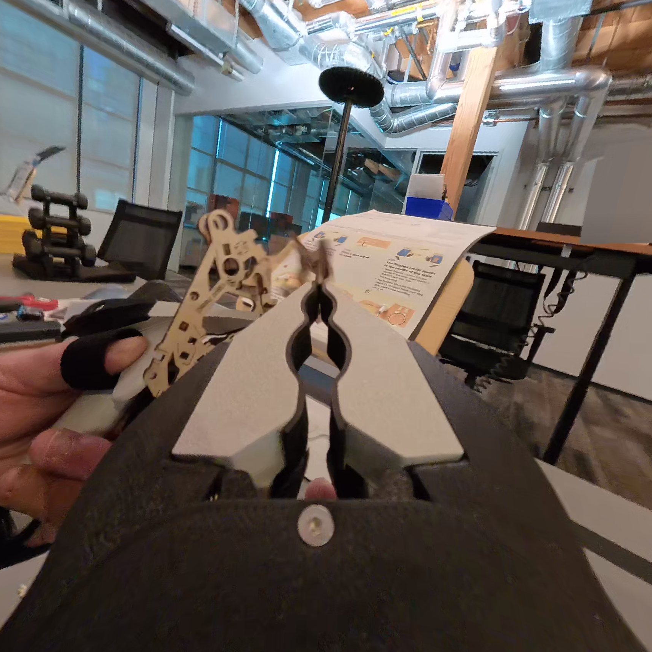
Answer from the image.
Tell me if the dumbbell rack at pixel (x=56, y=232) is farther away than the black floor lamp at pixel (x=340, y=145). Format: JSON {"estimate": false}
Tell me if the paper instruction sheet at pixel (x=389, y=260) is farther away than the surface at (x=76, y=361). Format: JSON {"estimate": true}
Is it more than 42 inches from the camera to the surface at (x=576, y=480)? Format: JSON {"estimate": false}
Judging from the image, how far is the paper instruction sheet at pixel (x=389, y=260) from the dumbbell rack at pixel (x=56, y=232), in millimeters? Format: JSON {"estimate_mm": 1260}
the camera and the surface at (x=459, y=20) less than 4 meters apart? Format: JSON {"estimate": true}
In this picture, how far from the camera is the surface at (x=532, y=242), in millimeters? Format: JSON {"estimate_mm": 1493}
